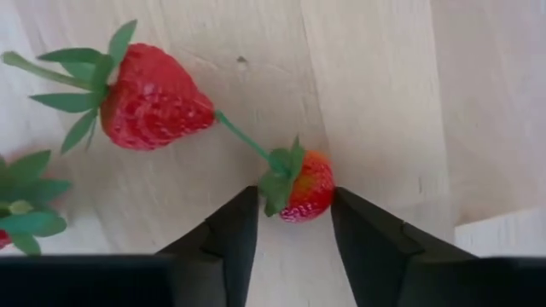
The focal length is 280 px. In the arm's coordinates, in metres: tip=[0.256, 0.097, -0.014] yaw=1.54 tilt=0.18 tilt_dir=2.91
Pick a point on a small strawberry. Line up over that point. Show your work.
Small strawberry: pixel (300, 185)
Spot straight below the gripper: (298, 199)
Error right in the image: about 0.000 m
Error up in the image: about 0.009 m
Image right, in the arm's axes = (cos(yaw), sin(yaw)) = (cos(1.54), sin(1.54)) = (0.031, 1.000)
Image up, in the arm's axes = (-sin(yaw), cos(yaw)) = (-1.000, 0.031)
Move = error right * image right + error up * image up = 0.000 * (0.031, 1.000) + 0.009 * (-1.000, 0.031) = (-0.009, 0.000) m
Goal = tip + move = (0.256, 0.097) + (-0.009, 0.000) = (0.247, 0.097) m
Length of the move = sqrt((-0.009)^2 + 0.000^2) = 0.009 m
Lined up before moving (within 0.02 m)? 0.009 < 0.02, so yes
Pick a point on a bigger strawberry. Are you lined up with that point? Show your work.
Bigger strawberry: pixel (153, 96)
Spot straight below the gripper: (298, 199)
Error right in the image: about -0.043 m
Error up in the image: about 0.040 m
Image right, in the arm's axes = (cos(yaw), sin(yaw)) = (cos(1.54), sin(1.54)) = (0.031, 1.000)
Image up, in the arm's axes = (-sin(yaw), cos(yaw)) = (-1.000, 0.031)
Move = error right * image right + error up * image up = -0.043 * (0.031, 1.000) + 0.040 * (-1.000, 0.031) = (-0.041, -0.042) m
Goal = tip + move = (0.256, 0.097) + (-0.041, -0.042) = (0.215, 0.055) m
Length of the move = sqrt((-0.041)^2 + (-0.042)^2) = 0.059 m
Lined up (within 0.02 m)? 0.059 >= 0.02, so no
